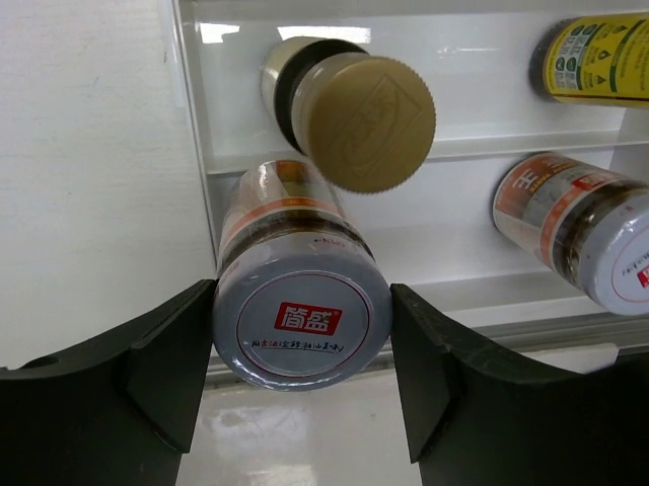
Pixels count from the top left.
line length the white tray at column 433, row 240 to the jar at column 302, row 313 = 17 cm
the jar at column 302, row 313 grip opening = 5 cm
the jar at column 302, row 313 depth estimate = 13 cm
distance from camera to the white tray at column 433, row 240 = 27 cm
